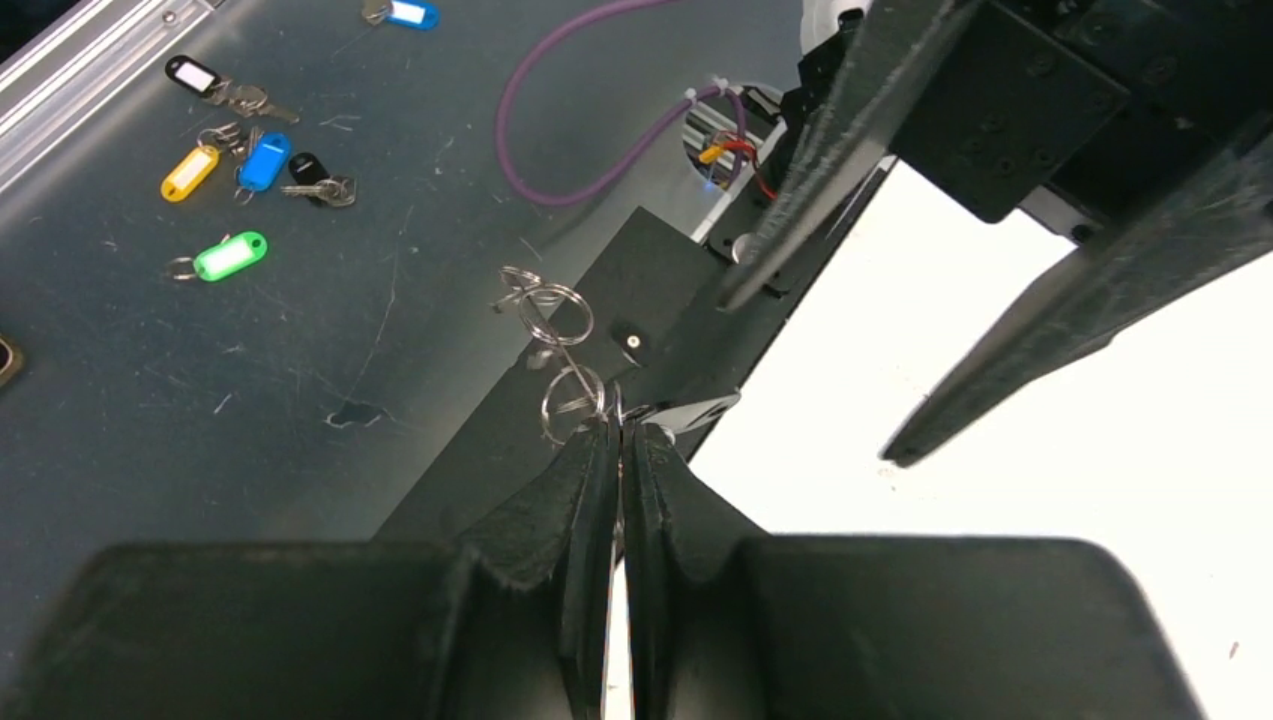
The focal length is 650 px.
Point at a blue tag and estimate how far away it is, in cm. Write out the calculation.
Pixel: (272, 150)
Edge pixels: (248, 189), (281, 135)
Apparent span = sqrt((281 - 248)^2 + (189 - 135)^2) = 63 px
Real span: about 4.8 cm
Distance from the camera = focal length * real span / apparent span = 650 * 4.8 / 63 = 49.5 cm
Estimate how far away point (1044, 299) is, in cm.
13.7
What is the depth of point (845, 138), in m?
0.136
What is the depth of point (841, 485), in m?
0.425
